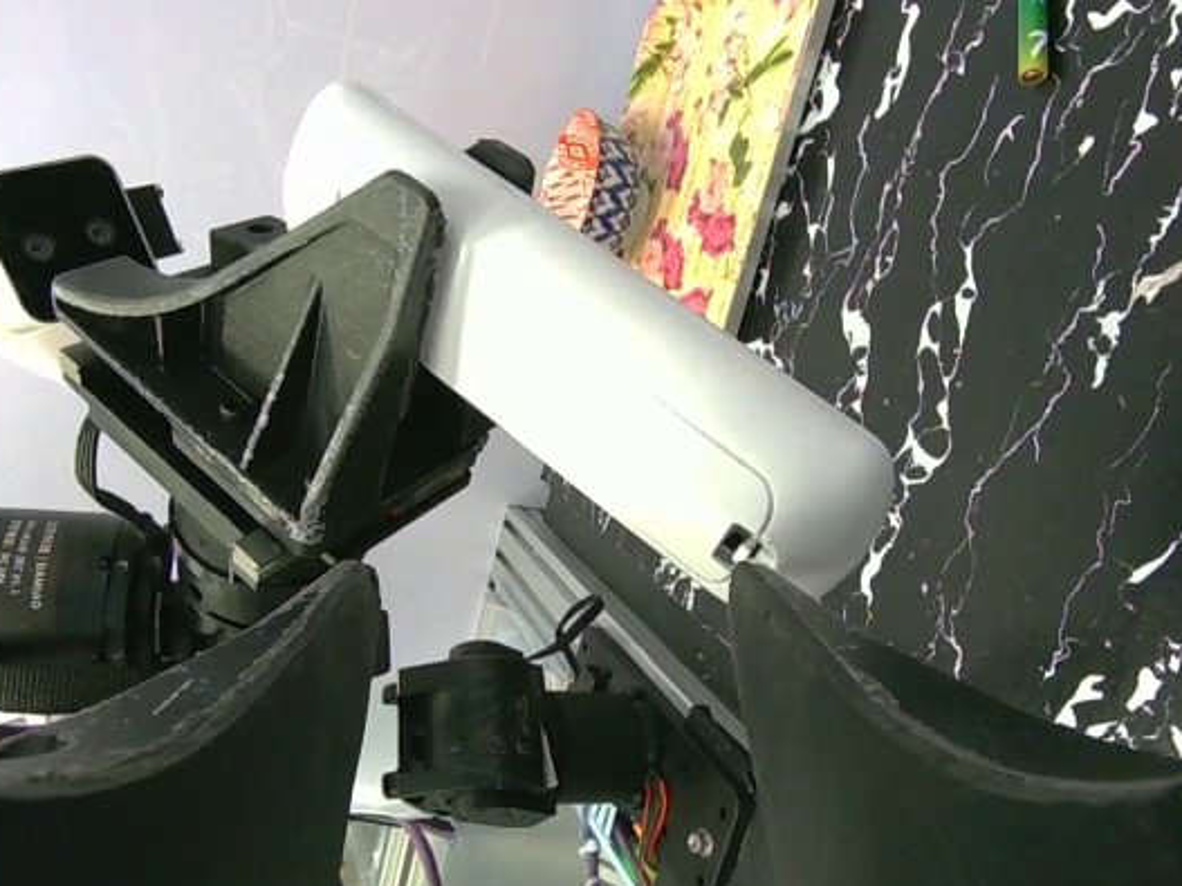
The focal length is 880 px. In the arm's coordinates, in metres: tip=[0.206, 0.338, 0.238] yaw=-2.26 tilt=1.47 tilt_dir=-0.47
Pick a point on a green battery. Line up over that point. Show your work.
Green battery: at (1035, 34)
Spot straight below the gripper: right of the image
Offset right in the image ≈ 0.001 m
Offset up in the image ≈ 0.251 m
Image right, in the arm's axes = (cos(yaw), sin(yaw)) = (cos(-2.26), sin(-2.26)) = (-0.636, -0.772)
Image up, in the arm's axes = (-sin(yaw), cos(yaw)) = (0.772, -0.636)
Move = offset right * image right + offset up * image up = 0.001 * (-0.636, -0.772) + 0.251 * (0.772, -0.636) = (0.193, -0.160) m
New position = tip + move = (0.206, 0.338) + (0.193, -0.160) = (0.399, 0.178) m
Length of the move = sqrt(0.193^2 + (-0.160)^2) = 0.251 m
Lined up already (within 0.02 m)? 0.251 >= 0.02, so no
